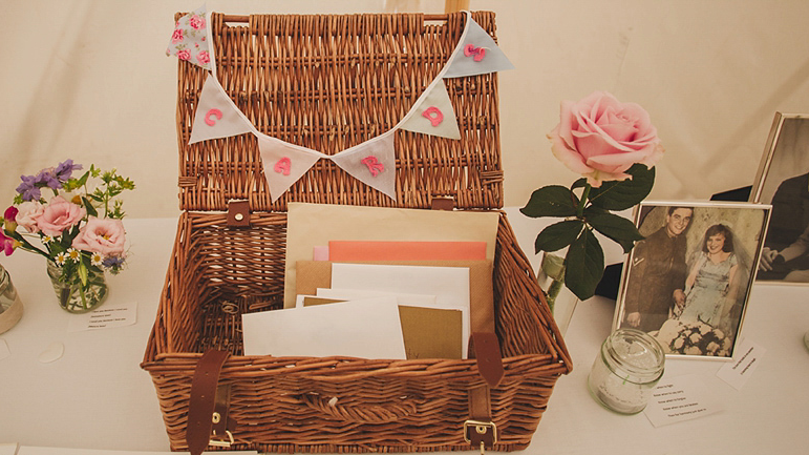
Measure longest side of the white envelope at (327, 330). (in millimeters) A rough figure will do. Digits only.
156
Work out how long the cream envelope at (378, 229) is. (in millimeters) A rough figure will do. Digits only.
244
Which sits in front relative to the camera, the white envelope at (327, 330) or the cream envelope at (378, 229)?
white envelope
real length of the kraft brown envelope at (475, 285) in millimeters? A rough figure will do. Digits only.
218
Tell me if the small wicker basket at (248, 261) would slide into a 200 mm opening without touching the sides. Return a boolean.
False
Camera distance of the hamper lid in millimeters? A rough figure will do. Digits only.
661
